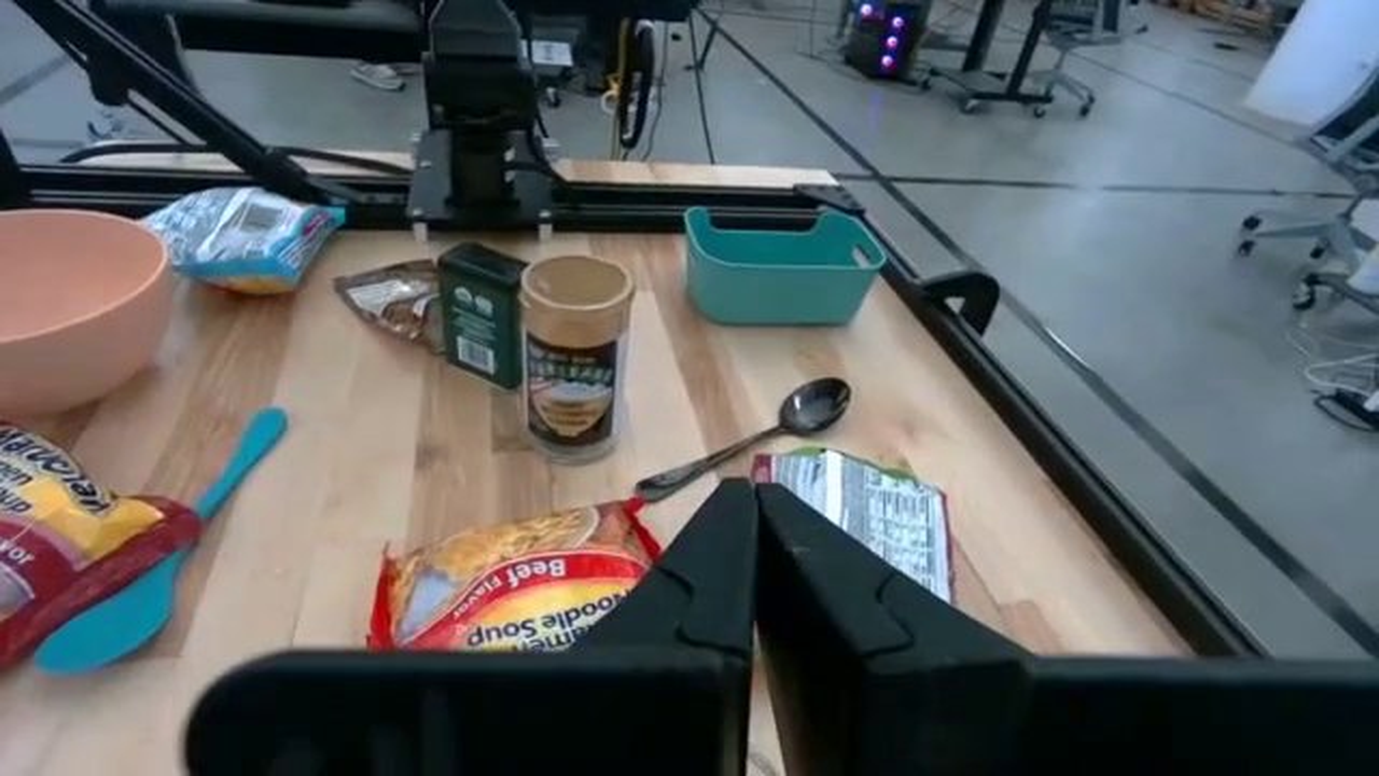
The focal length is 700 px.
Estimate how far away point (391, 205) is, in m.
0.603
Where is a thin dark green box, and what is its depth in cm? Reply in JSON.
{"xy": [481, 272], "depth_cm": 42.3}
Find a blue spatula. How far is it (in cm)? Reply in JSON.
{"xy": [108, 632], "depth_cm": 29.2}
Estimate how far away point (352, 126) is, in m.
2.886
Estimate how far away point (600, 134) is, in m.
3.413
